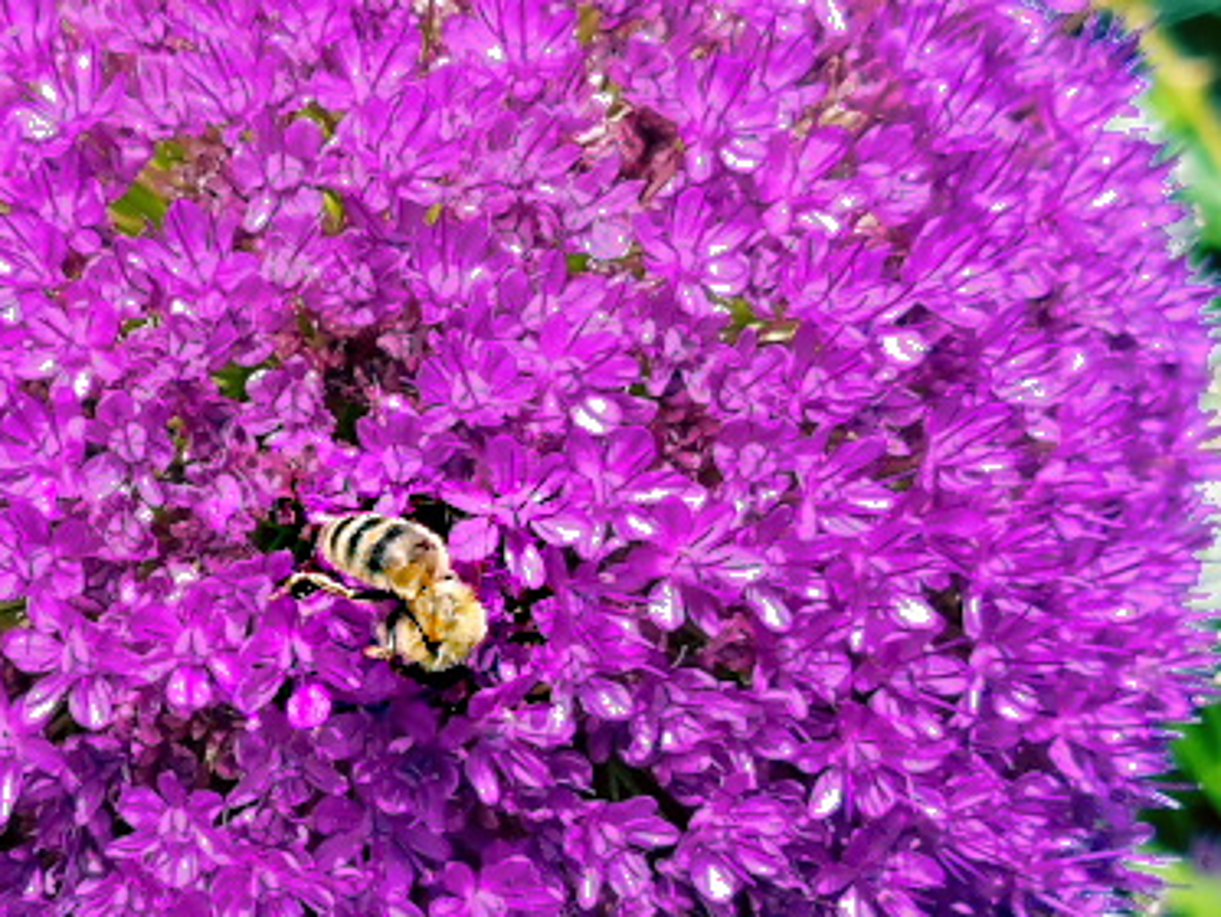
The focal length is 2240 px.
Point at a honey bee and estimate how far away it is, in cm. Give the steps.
Location: (407, 584)
Edges: (322, 522), (469, 653)
Size in pixels = sqrt((469 - 322)^2 + (653 - 522)^2) = 197 px
Actual size ≈ 1.4 cm
Distance from the camera = focal length * actual size / size in pixels = 2240 * 1.4 / 197 = 15.9 cm
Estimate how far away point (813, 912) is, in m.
0.175
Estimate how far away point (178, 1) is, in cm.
17.2
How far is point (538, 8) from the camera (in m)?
0.171
